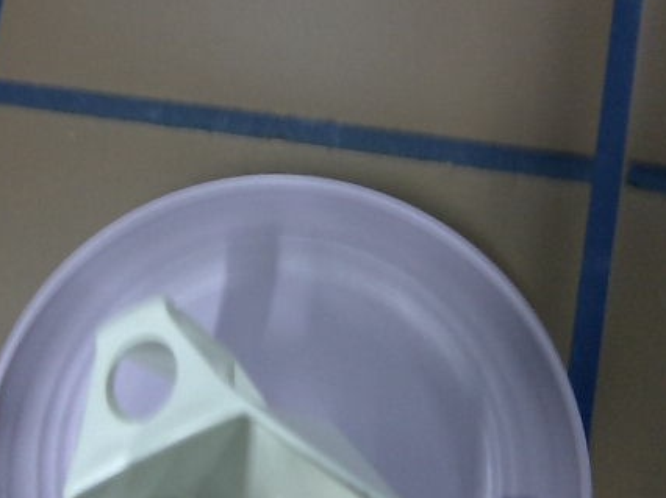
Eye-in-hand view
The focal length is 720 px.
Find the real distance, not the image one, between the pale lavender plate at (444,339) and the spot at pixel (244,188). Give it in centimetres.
About 8.6 cm apart.
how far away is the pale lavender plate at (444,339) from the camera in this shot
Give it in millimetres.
Its depth is about 251 mm.
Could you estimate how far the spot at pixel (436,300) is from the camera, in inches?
9.9 in from the camera.
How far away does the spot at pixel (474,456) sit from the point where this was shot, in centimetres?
Its depth is about 24.8 cm.
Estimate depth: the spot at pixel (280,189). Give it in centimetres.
Its depth is about 24.2 cm.
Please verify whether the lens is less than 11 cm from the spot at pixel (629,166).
No
